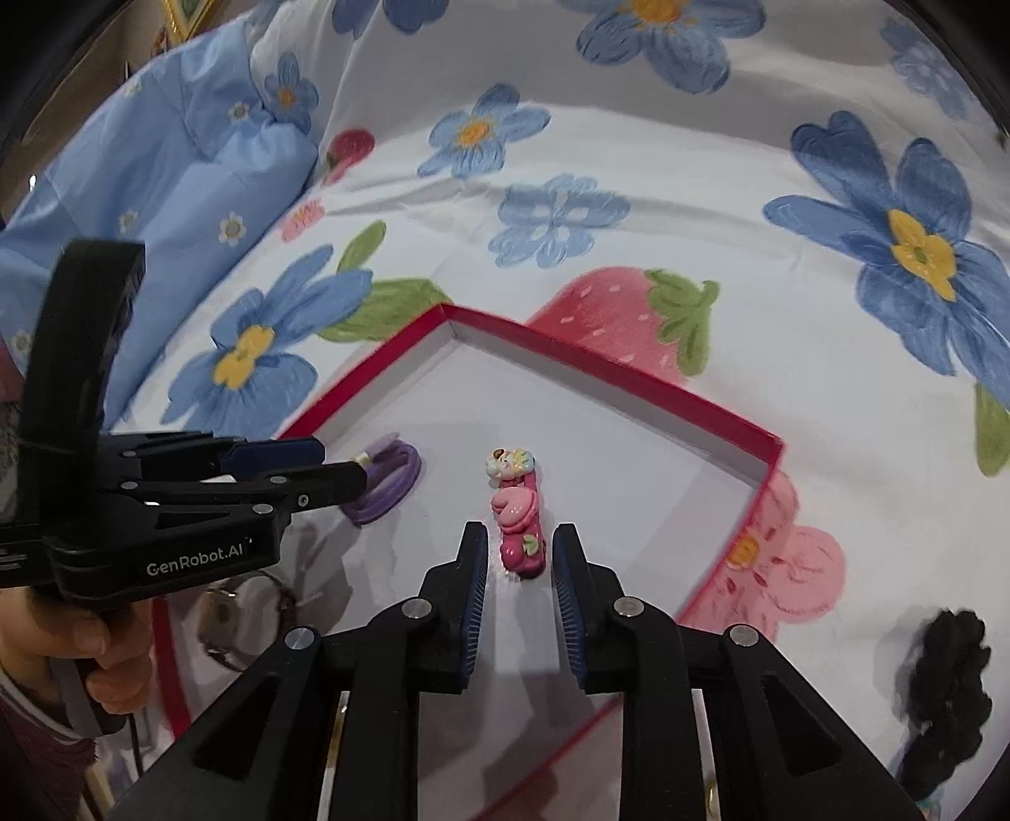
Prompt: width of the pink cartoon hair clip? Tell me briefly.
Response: Around 1.7 centimeters, I'd say.

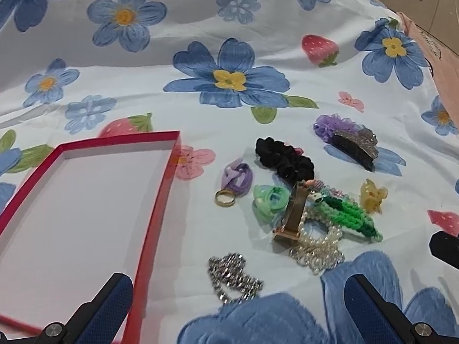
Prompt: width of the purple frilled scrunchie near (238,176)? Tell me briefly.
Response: Around 3.5 centimeters, I'd say.

